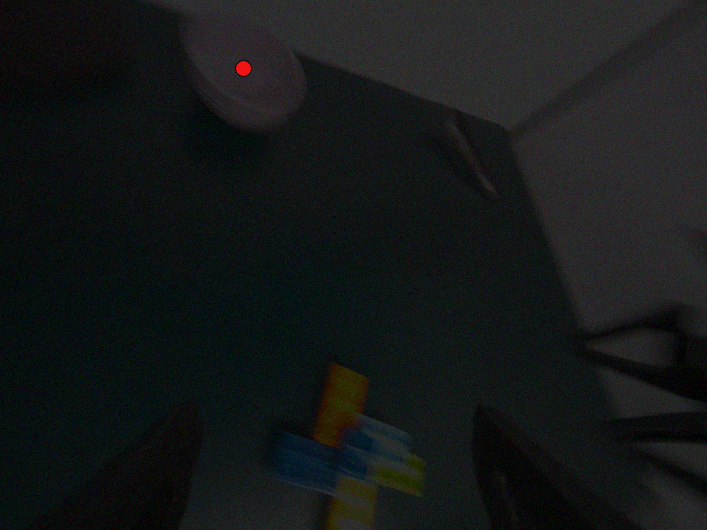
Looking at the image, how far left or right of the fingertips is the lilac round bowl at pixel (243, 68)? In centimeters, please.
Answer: left 11.2
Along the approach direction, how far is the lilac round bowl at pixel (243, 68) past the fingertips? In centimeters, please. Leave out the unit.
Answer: 34.6
